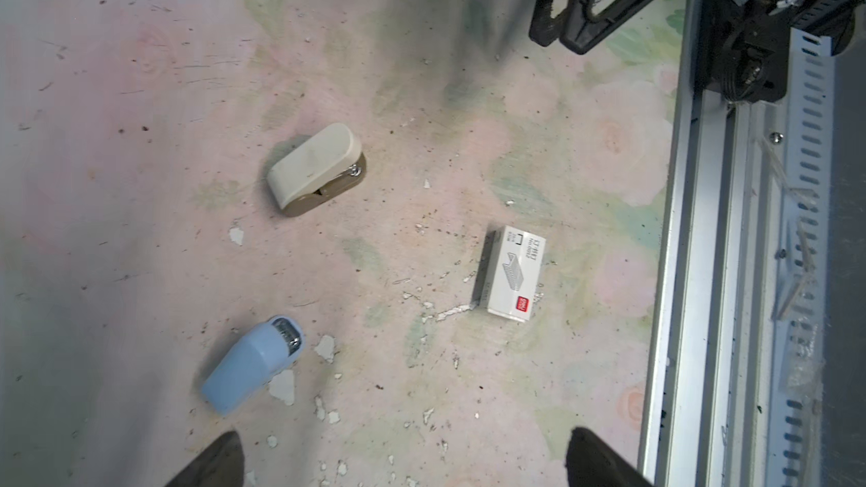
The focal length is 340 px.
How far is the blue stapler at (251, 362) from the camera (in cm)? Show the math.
Actual size ~ 2.7 cm
Opposite edges: (236, 342), (267, 382)
Size in the image = sqrt((267 - 236)**2 + (382 - 342)**2) = 51 px
Distance = focal length * actual size / size in the image = 340 * 2.7 / 51 = 18.0 cm
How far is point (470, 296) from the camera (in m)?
0.246
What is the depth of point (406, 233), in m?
0.248
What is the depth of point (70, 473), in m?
0.212
